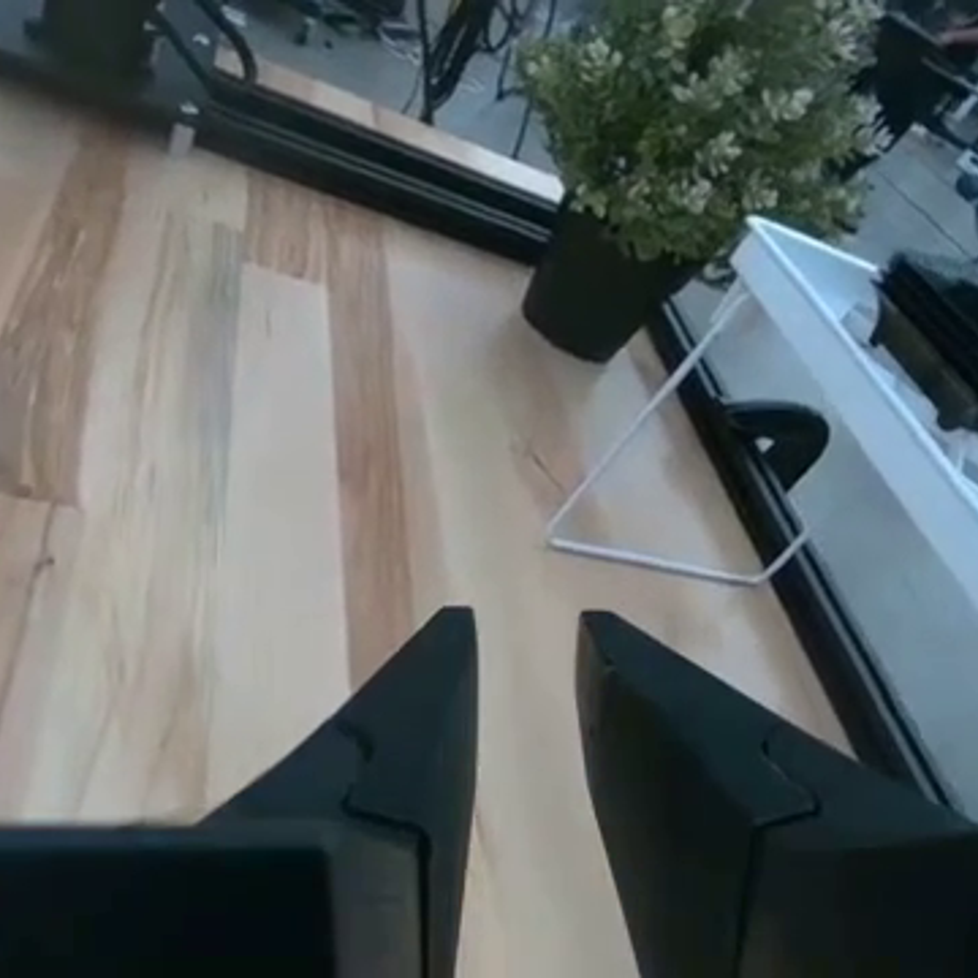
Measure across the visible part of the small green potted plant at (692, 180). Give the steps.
True size ≈ 13.0 cm
Edges: (563, 180), (848, 180)
Apparent size = 848 - 563 = 285 px
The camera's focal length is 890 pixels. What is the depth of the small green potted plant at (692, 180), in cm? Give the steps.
Depth = focal length * true size / apparent size = 890 * 13.0 / 285 = 40.6 cm
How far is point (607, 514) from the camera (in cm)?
40.4
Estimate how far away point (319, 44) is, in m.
2.418
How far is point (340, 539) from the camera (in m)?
0.319
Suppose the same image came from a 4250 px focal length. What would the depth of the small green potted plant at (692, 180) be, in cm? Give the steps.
Depth = focal length * true size / apparent size = 4250 * 13.0 / 285 = 193.9 cm
